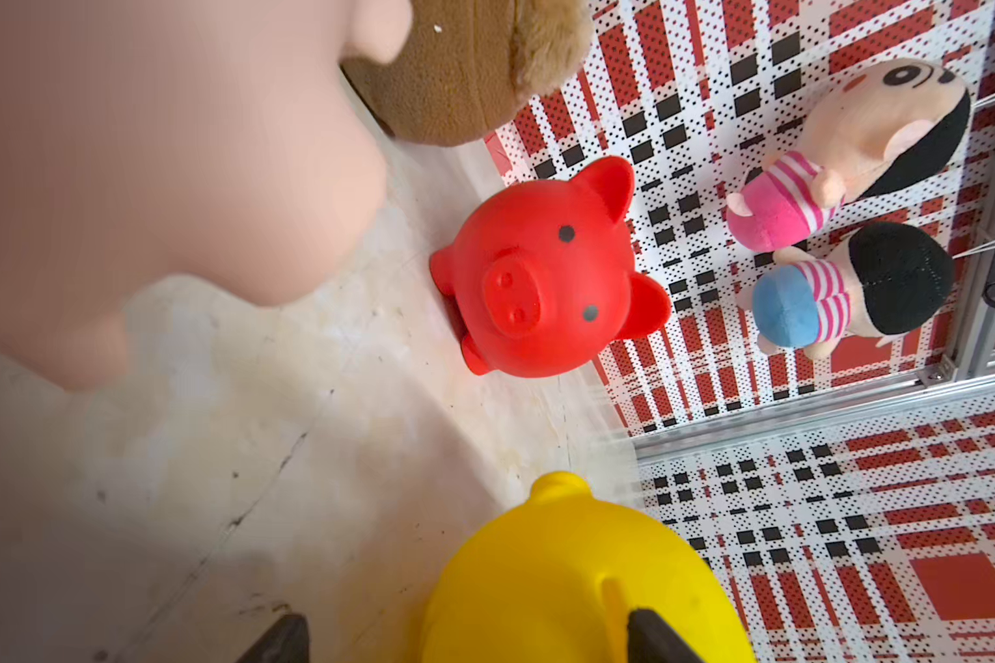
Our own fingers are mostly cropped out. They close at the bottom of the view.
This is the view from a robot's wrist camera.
Prompt: How far are the tips of the gripper jaws from the red piggy bank?
Response: ~6.0 in

